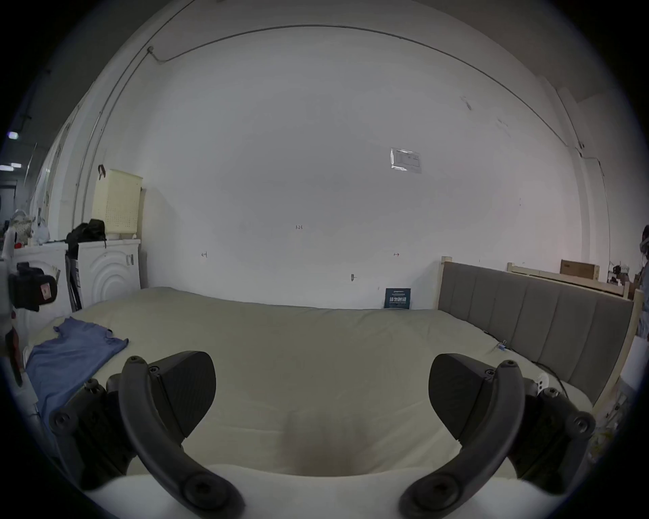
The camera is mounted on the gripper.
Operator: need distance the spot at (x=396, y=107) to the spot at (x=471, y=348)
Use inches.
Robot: About 60.8 inches.
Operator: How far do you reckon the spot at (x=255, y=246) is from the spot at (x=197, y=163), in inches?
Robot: About 30.0 inches.
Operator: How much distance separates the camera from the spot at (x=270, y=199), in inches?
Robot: About 43.1 inches.
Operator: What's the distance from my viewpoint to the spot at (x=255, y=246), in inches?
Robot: About 43.9 inches.
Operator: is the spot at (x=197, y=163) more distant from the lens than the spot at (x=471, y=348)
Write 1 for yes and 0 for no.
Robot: 1
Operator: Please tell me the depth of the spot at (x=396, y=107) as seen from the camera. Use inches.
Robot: About 41.6 inches.
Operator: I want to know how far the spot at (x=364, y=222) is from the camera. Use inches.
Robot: About 44.3 inches.
